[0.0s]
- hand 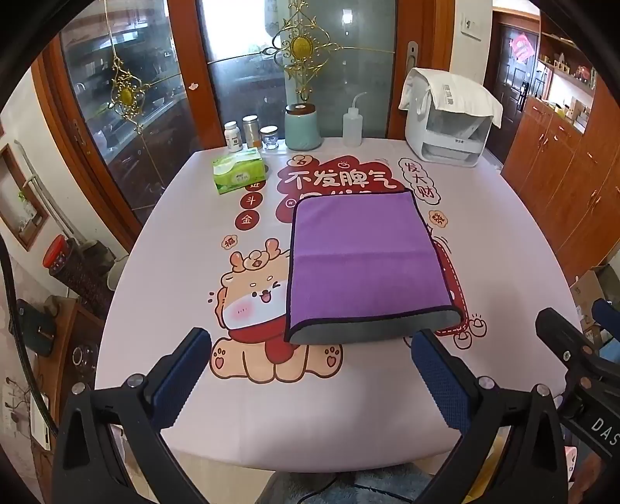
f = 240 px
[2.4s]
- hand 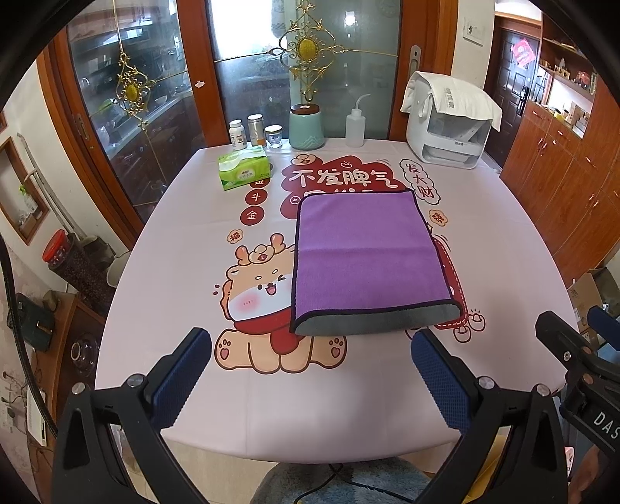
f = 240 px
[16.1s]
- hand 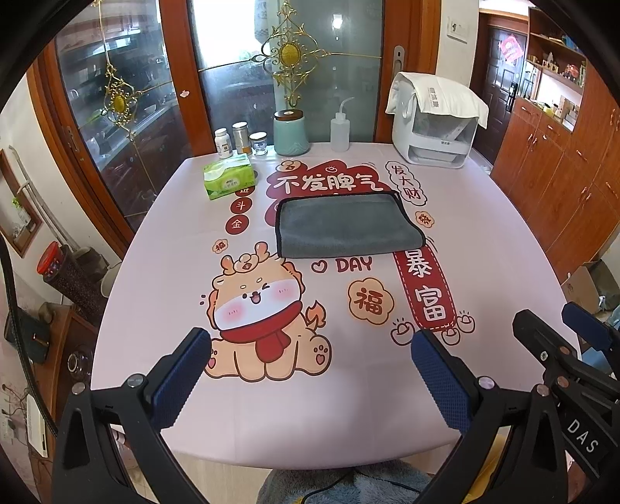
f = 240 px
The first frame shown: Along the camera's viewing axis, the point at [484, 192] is 562 mm out.
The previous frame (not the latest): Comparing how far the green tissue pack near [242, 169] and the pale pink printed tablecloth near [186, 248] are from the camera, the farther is the green tissue pack.
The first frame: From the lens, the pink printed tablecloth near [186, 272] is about 444 mm away.
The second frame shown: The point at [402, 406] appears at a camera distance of 288 mm.
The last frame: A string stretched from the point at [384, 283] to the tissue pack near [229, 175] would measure 451 mm.
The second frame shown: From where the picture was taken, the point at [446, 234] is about 482 mm away.
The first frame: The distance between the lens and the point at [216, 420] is 284 mm.
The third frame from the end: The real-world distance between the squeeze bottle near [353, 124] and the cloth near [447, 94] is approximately 310 mm.
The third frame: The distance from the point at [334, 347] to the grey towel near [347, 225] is 257 mm.
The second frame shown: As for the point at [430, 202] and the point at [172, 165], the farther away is the point at [172, 165].
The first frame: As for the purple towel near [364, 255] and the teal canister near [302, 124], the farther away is the teal canister.
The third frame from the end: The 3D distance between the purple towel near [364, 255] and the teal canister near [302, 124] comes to 447 mm.
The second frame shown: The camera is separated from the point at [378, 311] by 369 mm.
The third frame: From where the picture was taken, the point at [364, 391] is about 311 mm away.
